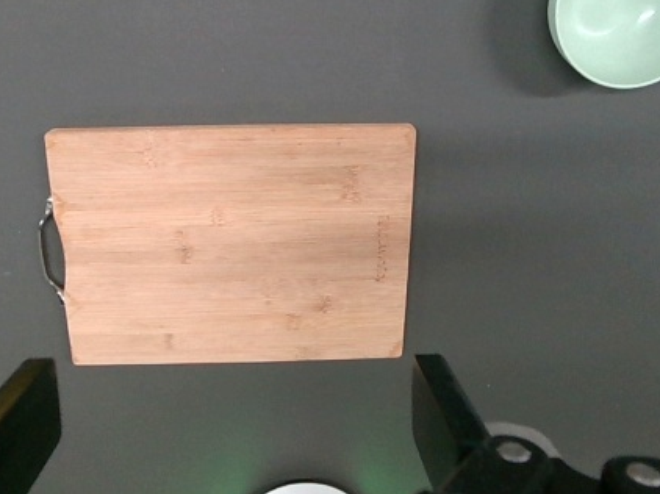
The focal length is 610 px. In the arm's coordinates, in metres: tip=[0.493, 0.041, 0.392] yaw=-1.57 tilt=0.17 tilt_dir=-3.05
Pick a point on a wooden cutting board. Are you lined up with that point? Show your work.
Wooden cutting board: pixel (224, 244)
Where the gripper would land: (256, 122)
Gap right in the image: about -0.032 m
Gap up in the image: about -0.115 m
Image right, in the arm's axes = (cos(yaw), sin(yaw)) = (cos(-1.57), sin(-1.57)) = (0.001, -1.000)
Image up, in the arm's axes = (-sin(yaw), cos(yaw)) = (1.000, 0.001)
Move = gap right * image right + gap up * image up = -0.032 * (0.001, -1.000) + (-0.115) * (1.000, 0.001) = (-0.115, 0.032) m
Goal = tip + move = (0.493, 0.041) + (-0.115, 0.032) = (0.378, 0.073) m
Distance to move = sqrt((-0.115)^2 + 0.032^2) = 0.119 m
Lined up (within 0.02 m)? 0.119 >= 0.02, so no
